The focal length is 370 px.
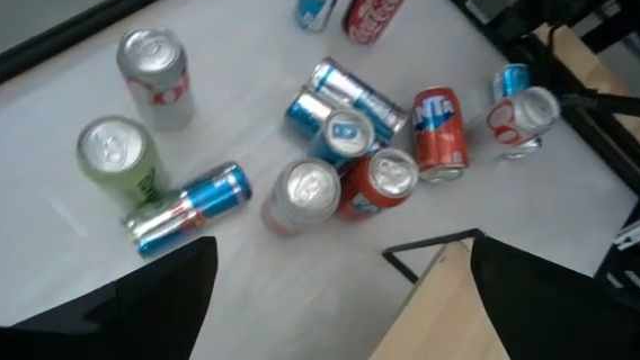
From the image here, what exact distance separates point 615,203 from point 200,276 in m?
0.747

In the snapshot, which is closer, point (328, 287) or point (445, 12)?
point (328, 287)

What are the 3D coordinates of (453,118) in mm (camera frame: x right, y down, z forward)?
(177, -81, 492)

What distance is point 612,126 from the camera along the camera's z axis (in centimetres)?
65.0

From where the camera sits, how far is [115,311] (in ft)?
0.203

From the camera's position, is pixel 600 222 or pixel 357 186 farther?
pixel 600 222

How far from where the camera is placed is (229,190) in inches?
15.68

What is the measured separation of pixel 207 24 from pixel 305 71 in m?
0.150

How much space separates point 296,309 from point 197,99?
29.4 centimetres

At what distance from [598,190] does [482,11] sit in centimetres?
35.9

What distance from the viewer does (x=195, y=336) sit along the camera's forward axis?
9.2 cm

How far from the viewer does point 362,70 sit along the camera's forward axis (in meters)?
0.551

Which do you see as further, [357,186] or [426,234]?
[426,234]

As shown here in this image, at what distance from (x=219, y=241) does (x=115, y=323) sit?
38.2 cm

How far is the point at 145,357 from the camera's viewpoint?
69mm

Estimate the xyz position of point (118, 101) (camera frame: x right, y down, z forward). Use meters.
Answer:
(-0.248, -0.096, 0.440)

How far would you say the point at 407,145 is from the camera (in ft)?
1.762

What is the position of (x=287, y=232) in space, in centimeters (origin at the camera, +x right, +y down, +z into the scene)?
(-3.6, 5.8, 40.4)

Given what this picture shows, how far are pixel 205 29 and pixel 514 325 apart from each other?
0.519 m

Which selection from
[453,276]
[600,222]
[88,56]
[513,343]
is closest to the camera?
[513,343]

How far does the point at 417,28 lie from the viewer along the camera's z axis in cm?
60.4

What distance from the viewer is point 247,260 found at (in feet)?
1.416

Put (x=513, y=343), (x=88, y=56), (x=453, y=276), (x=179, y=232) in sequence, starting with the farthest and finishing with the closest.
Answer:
(x=88, y=56) → (x=179, y=232) → (x=453, y=276) → (x=513, y=343)
